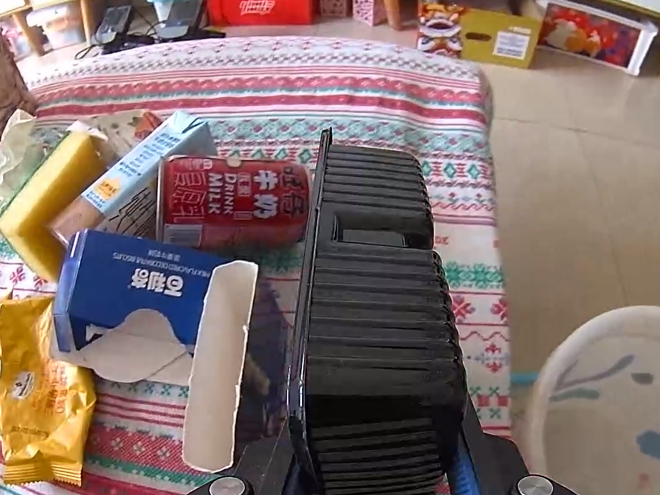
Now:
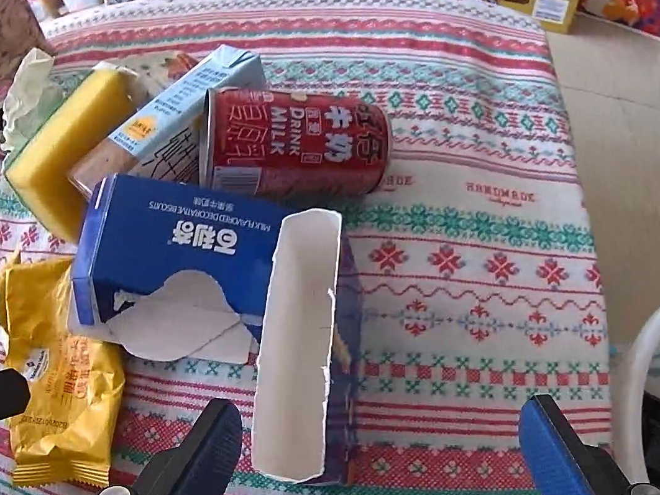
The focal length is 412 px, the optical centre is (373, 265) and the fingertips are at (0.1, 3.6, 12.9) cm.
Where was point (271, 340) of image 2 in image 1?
[200, 367]
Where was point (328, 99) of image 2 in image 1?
[259, 164]
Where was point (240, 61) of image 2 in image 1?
[191, 127]
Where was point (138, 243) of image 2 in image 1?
[104, 287]
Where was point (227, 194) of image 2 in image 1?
[175, 247]
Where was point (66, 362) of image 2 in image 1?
[48, 383]
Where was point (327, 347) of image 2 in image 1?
[239, 371]
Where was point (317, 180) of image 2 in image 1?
[250, 233]
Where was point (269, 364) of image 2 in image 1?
[198, 386]
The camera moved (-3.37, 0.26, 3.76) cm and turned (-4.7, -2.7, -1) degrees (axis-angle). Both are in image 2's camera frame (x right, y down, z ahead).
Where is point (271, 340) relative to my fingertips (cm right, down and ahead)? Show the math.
In image 1: (200, 367)
Lens distortion: too large to triangulate
Depth by eye ≈ 12.7 cm
Right of the camera = (x - centre x) × depth / focal length = (271 - 373) × 12.7 / 412 = -3.1 cm
Down from the camera = (y - centre y) × depth / focal length = (340 - 265) × 12.7 / 412 = 2.3 cm
From the fingertips = (right, down, depth) - fingertips = (-3.1, 2.3, 12.7) - (0.1, 3.6, 12.9) = (-3.2, -1.3, -0.2) cm
Between the fingers? maybe
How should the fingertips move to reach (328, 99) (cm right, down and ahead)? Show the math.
In image 1: (259, 164)
Lens distortion: too large to triangulate
Depth by eye ≈ 19.0 cm
Right of the camera ≈ -2.2 cm
Down from the camera ≈ -8.1 cm
From the fingertips = (right, down, depth) - fingertips = (-2.2, -8.1, 19.0) - (0.1, 3.6, 12.9) = (-2.3, -11.7, 6.1) cm
Between the fingers? no
